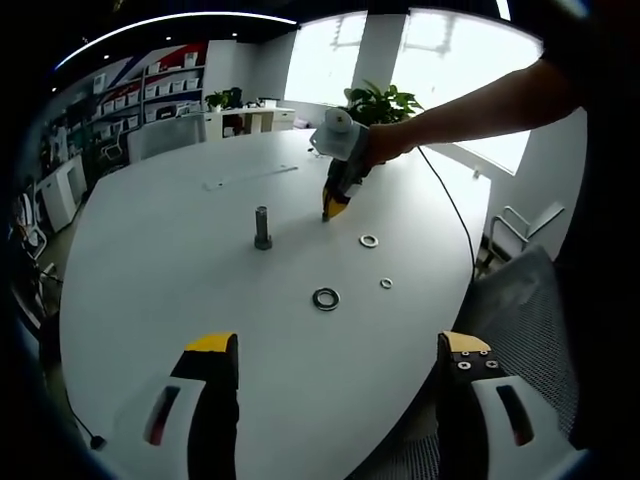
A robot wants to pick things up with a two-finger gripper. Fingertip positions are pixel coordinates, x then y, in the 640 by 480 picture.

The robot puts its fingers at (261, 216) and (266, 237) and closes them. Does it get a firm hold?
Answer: Yes

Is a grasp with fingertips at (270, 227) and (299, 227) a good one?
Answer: No

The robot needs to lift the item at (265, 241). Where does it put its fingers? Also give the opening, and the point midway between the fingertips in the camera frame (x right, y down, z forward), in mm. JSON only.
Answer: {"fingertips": [[252, 220], [274, 233]], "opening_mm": 50, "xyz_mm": [-108, -29, 315]}

